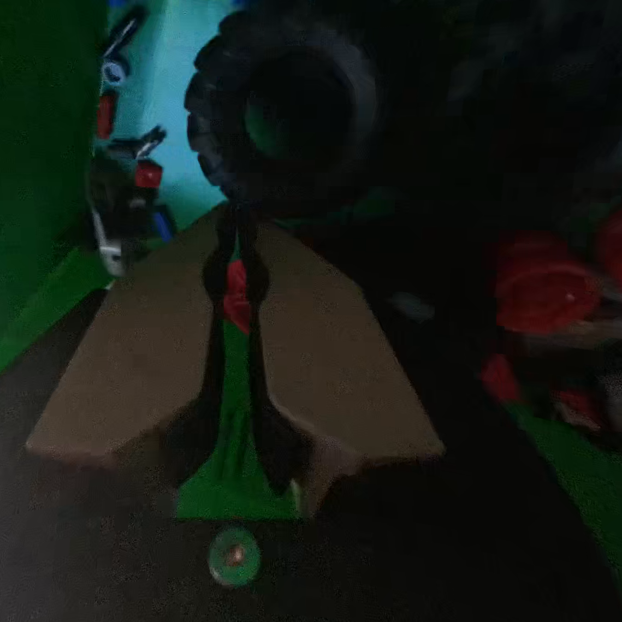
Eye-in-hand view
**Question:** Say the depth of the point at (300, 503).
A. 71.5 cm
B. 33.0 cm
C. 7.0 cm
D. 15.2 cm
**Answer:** D

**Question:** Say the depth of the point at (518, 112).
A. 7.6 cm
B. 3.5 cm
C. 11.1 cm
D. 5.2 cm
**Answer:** C

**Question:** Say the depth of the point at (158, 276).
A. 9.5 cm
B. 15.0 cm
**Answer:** A

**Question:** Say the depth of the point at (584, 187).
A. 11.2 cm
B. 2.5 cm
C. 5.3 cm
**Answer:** A

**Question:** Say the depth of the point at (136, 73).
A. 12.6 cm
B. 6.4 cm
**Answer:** A

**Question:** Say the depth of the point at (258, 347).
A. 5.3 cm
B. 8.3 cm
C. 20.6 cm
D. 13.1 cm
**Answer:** B

